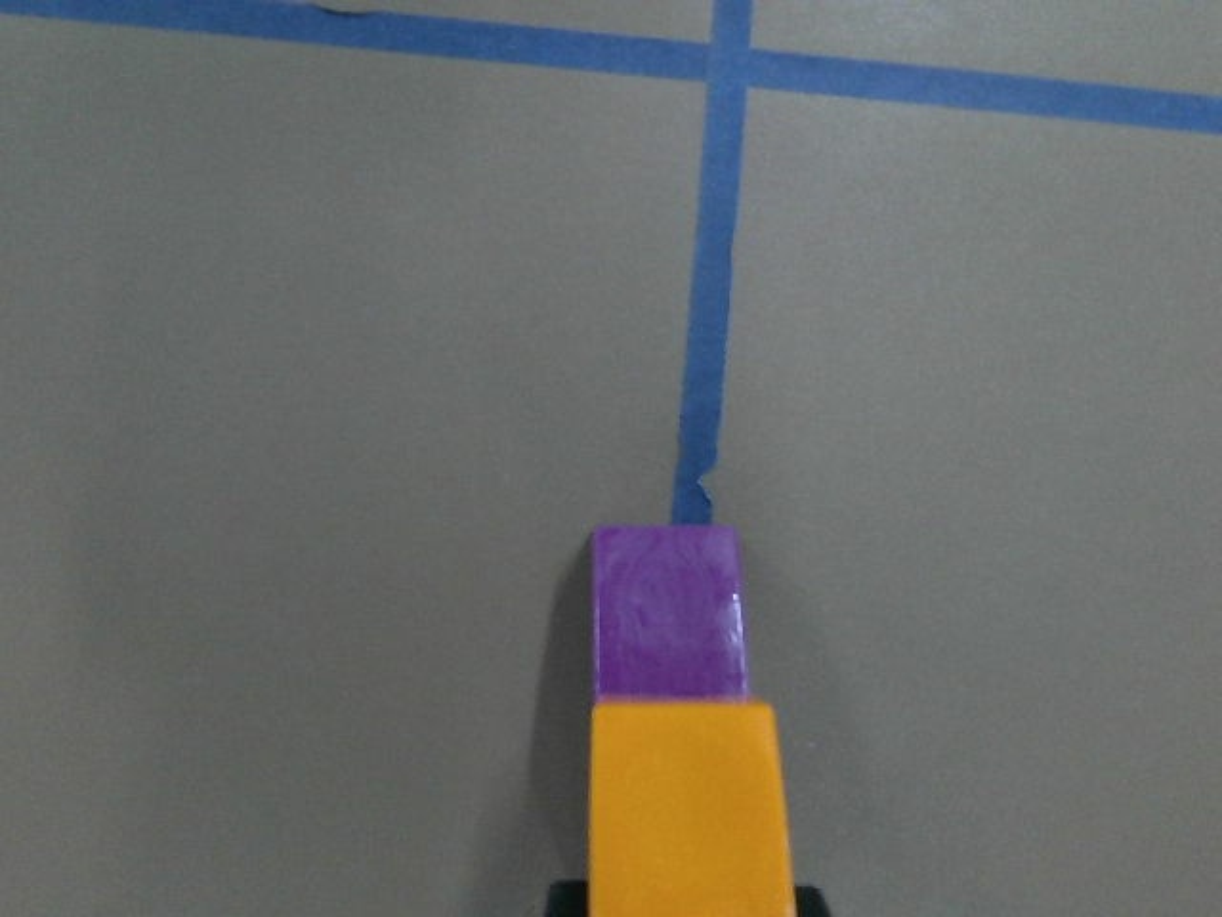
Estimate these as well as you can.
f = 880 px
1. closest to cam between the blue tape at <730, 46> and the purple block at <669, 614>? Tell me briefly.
The purple block, I think.
